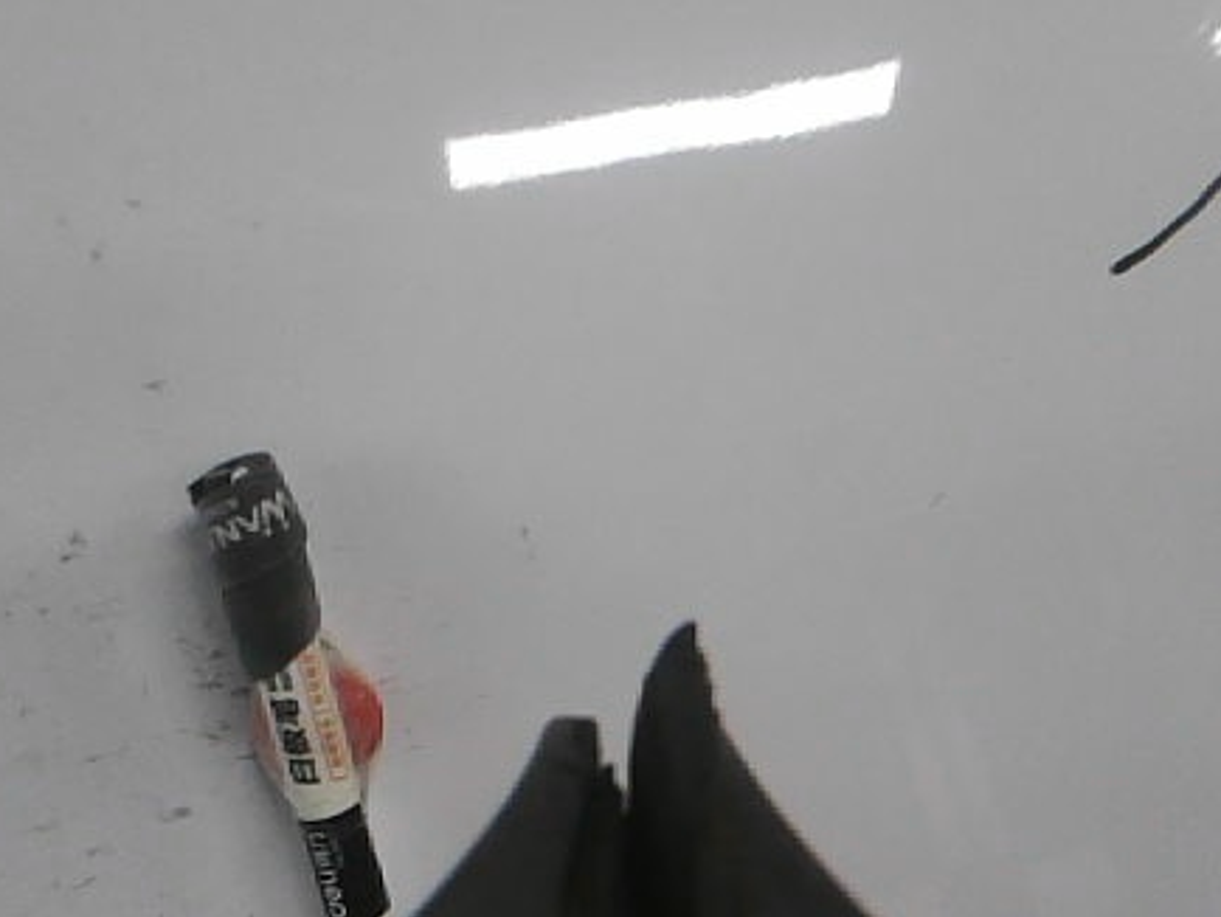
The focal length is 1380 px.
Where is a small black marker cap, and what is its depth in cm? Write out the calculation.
Position in the image: (246, 504)
Opposite edges: (231, 458), (293, 657)
Apparent size = √((293 - 231)² + (657 - 458)²) = 208 px
Real size ≈ 4.5 cm
Depth = focal length × real size / apparent size = 1380 × 4.5 / 208 = 29.9 cm
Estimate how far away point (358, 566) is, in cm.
32.8
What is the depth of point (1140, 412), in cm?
35.9
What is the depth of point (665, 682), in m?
0.118
